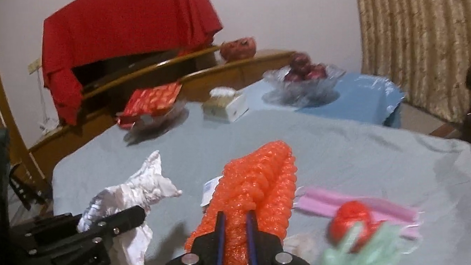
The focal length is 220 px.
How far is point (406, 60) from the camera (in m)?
1.429
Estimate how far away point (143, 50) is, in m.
1.145
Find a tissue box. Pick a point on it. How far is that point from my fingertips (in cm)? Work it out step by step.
Where the fingertips would meet: at (237, 221), depth ~ 12.9 cm
Tissue box: at (218, 108), depth ~ 59.9 cm
Ahead = object depth - fingertip depth = 59.9 - 12.9 = 47.0 cm
Right of the fingertips ~ -4.9 cm
Down from the fingertips ~ -18.8 cm
Distance = sqrt(ahead**2 + right**2 + down**2) = sqrt(47.0**2 + (-4.9)**2 + (-18.8)**2) = 50.9 cm
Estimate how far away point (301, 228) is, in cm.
26.0
